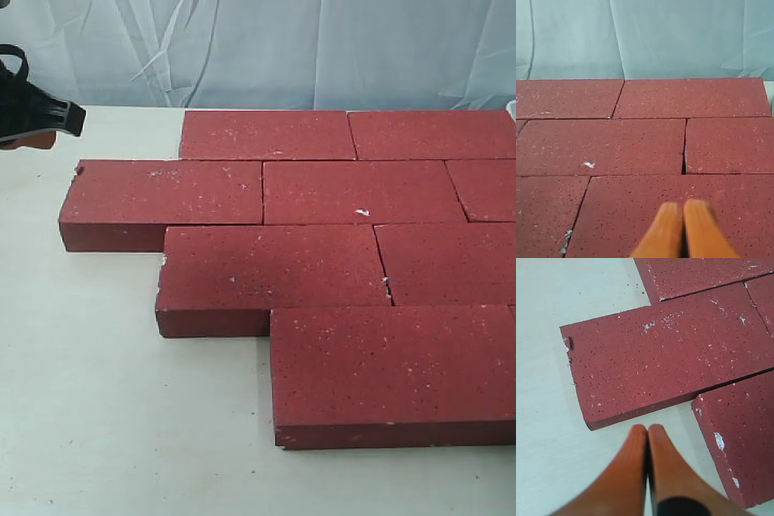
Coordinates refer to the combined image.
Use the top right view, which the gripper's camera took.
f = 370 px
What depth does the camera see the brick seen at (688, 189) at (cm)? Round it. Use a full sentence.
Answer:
The range from the camera to the brick seen at (688, 189) is 43 centimeters.
